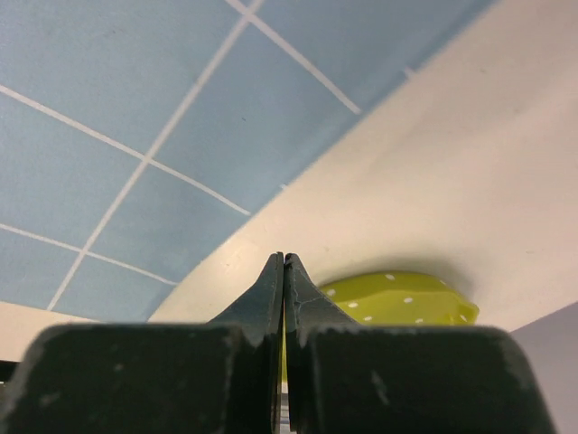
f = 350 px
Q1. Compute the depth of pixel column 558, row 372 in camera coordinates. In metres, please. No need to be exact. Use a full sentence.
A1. Pixel column 558, row 372 lies at roughly 0.41m from the camera.

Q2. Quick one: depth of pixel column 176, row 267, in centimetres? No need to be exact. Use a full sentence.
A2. In camera coordinates, pixel column 176, row 267 has a depth of 24cm.

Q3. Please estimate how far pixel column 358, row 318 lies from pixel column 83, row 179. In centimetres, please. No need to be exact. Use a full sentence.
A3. Between pixel column 358, row 318 and pixel column 83, row 179, the distance is 23cm.

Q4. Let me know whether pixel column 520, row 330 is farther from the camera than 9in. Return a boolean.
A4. True

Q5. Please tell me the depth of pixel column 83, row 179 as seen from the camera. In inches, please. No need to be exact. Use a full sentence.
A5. The estimated depth of pixel column 83, row 179 from the camera is 7in.

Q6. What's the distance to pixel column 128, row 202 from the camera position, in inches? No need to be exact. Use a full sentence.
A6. Along the camera's viewing axis, pixel column 128, row 202 is 7in out.

